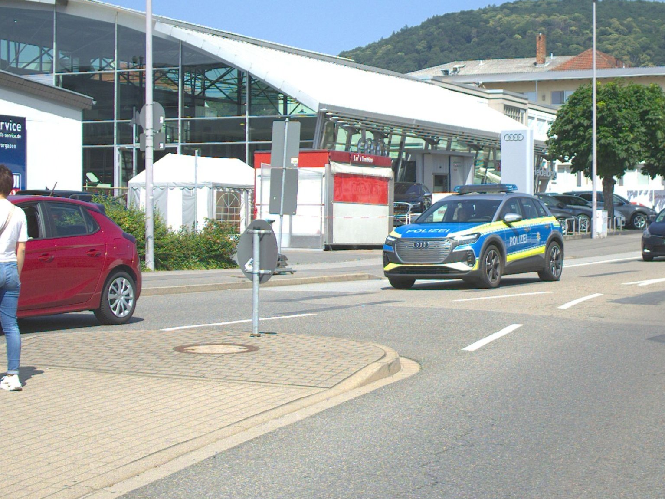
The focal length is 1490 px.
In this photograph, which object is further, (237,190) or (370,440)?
(237,190)

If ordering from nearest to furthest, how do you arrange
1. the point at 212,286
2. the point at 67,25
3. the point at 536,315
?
1. the point at 536,315
2. the point at 212,286
3. the point at 67,25

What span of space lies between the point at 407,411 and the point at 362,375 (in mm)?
1340

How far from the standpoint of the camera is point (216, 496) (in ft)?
25.5

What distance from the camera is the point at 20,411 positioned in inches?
404

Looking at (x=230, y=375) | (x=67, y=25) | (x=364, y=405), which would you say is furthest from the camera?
(x=67, y=25)

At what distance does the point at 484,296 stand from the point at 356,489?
14.6m

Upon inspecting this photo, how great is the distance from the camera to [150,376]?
12.1m

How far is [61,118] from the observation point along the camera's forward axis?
47205 millimetres

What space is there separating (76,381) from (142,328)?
14.5ft

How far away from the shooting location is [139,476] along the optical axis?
819cm

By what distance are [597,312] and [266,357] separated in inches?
327

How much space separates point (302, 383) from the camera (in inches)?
459

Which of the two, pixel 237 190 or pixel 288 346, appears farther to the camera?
pixel 237 190

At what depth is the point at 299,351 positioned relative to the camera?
13103 millimetres

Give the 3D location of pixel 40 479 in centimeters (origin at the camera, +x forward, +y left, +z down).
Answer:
(805, 158, 123)

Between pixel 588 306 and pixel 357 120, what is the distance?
109ft

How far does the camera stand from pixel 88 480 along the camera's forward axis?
808 centimetres

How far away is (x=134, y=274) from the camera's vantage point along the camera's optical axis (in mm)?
16548

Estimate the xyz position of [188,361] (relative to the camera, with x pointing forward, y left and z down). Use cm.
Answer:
(1247, 121, 93)

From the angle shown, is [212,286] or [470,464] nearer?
[470,464]

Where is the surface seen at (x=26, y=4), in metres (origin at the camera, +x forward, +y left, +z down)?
(61.28, 12.62, -10.01)

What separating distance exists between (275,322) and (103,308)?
2.05 m
